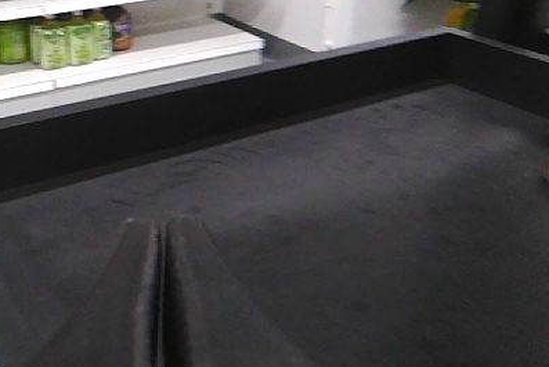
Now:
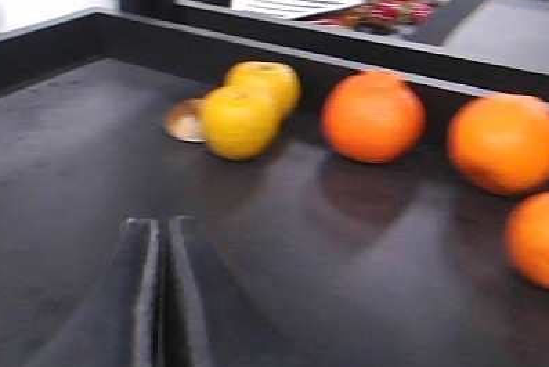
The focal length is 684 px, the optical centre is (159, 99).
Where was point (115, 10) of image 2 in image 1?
[470, 33]
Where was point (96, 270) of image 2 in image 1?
[499, 337]
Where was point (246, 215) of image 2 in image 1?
out of view
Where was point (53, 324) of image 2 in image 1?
out of view
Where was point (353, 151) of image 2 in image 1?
out of view
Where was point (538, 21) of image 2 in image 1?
out of view
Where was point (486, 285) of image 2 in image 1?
out of view
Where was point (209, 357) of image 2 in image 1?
on the gripper
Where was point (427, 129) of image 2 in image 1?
out of view
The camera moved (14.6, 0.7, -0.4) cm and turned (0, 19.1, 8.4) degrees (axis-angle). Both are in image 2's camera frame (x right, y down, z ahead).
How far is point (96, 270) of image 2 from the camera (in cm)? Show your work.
Match in image 1: (499, 337)
Lens distortion: small
Corrected for the turn = (499, 337) rotated by (0, -19.1, -8.4) degrees = (274, 281)
Shift in x = 274 − 96 = 178 px
Pixels from centre = 274 − 159 = 115 px
Depth = (focal length × move right − pixels from centre × move ahead) ÷ shift = (684 × 14.6 − 115 × (-0.4)) ÷ 178 = (9986.4 − (-46)) ÷ 178 = 10032.4 ÷ 178 = 56.4 cm
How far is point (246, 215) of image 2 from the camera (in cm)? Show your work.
Match in image 1: out of view, so can't triangulate
Estimated depth ≈ 64.4 cm
